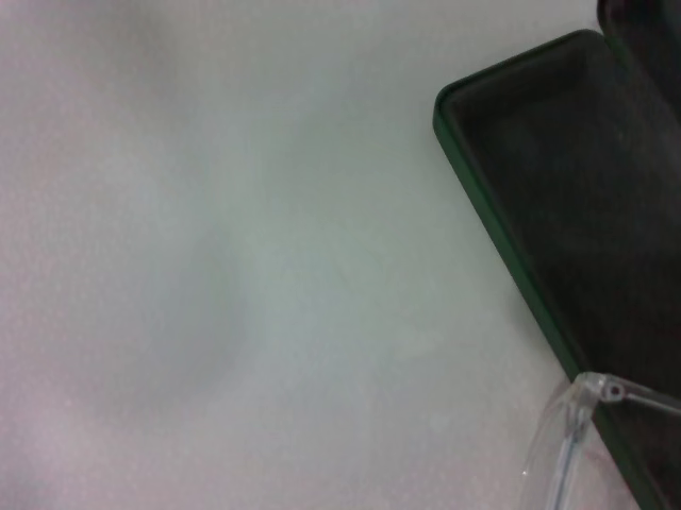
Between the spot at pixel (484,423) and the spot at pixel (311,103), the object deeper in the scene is the spot at pixel (311,103).
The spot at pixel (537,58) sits 23.3cm from the camera.
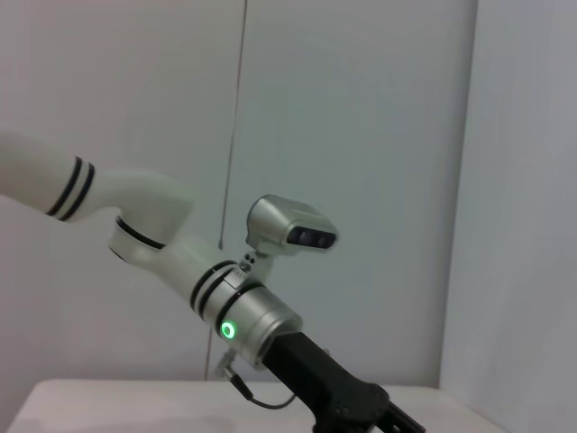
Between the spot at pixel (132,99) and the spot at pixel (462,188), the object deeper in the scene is the spot at pixel (462,188).
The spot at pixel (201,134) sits 73.7cm from the camera.
